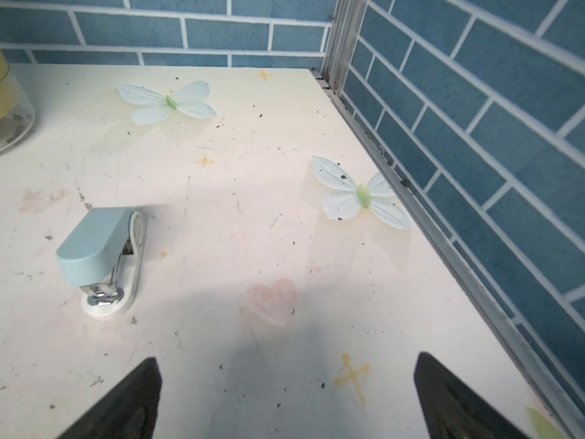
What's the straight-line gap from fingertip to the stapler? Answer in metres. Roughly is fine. 0.11 meters
